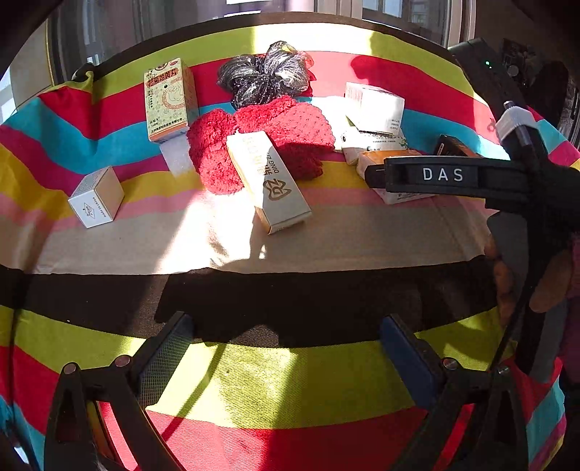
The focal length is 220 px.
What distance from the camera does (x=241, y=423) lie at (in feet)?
0.260

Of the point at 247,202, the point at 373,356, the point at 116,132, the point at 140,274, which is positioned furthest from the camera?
the point at 116,132

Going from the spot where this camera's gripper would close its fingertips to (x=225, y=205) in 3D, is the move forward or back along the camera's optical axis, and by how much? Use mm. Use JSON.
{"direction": "forward", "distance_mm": 34}

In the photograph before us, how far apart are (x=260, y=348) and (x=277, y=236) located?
73 mm

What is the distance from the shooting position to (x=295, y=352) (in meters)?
0.101

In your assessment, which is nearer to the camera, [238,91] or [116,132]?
[238,91]

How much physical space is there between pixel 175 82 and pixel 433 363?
0.993 feet

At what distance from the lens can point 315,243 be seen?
142mm

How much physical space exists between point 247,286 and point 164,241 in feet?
0.242

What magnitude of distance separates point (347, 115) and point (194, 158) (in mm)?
160

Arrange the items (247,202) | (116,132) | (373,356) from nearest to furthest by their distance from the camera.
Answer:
(373,356), (247,202), (116,132)

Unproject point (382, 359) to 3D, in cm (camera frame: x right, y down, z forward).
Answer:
(4.9, 5.6, 9.7)

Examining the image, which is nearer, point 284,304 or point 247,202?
point 284,304

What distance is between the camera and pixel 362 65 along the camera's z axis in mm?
191

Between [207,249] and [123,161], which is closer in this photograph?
[207,249]

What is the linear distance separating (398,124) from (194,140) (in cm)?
18.2

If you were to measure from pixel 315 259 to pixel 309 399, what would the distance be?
0.261 ft

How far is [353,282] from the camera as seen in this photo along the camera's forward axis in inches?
4.92

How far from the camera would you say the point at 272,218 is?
0.450 feet

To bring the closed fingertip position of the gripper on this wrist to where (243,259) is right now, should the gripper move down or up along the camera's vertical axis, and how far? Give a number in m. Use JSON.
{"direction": "up", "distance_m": 0.029}

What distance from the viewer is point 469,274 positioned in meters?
0.124

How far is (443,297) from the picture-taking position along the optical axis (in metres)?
0.116

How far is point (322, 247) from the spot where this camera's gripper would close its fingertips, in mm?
44

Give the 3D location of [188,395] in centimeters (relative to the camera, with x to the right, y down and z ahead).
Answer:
(-4.9, 7.2, 8.6)

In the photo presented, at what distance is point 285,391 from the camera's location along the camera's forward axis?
0.090 meters

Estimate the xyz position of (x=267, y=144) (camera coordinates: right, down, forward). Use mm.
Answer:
(-15, -78, 152)

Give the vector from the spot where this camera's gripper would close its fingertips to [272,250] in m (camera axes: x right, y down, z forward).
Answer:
(-0.009, -0.034, 0.009)
